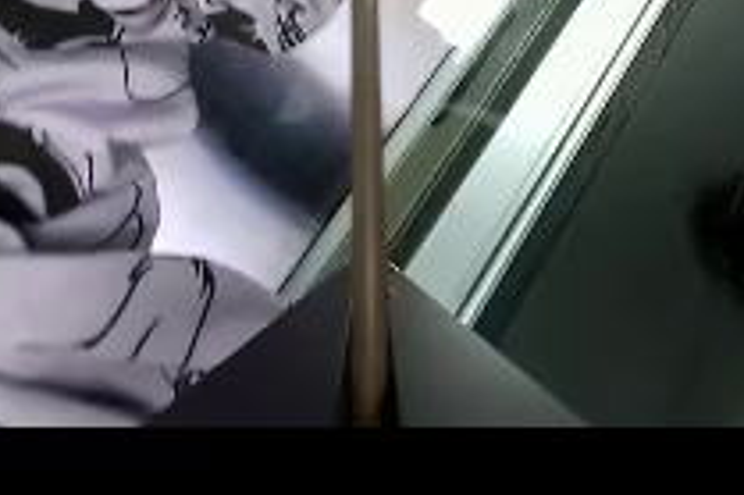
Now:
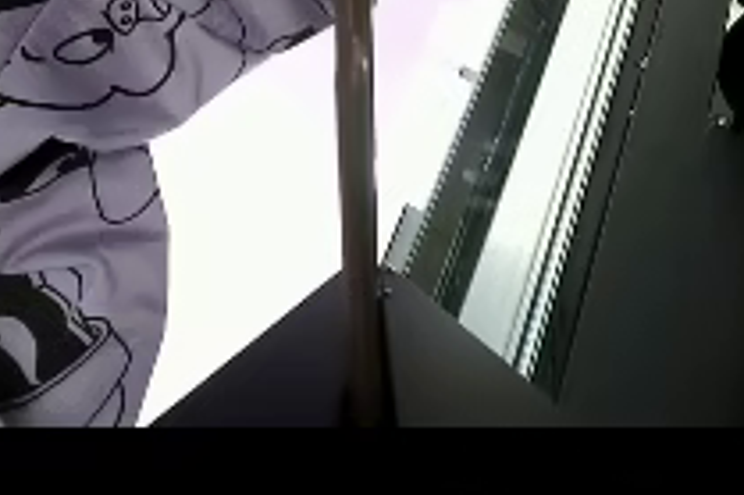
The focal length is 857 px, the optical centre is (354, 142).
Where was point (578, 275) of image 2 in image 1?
out of view
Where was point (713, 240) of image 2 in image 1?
out of view
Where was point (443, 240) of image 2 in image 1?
out of view
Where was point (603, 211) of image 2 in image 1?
out of view
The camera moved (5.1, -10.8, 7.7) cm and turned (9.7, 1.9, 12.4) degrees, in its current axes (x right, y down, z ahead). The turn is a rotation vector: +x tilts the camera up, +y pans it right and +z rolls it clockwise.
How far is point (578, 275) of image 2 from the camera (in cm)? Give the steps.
Match in image 1: out of view, so can't triangulate
Estimated depth ≈ 38.9 cm
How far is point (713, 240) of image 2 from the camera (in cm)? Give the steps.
Match in image 1: out of view, so can't triangulate
Estimated depth ≈ 41.2 cm
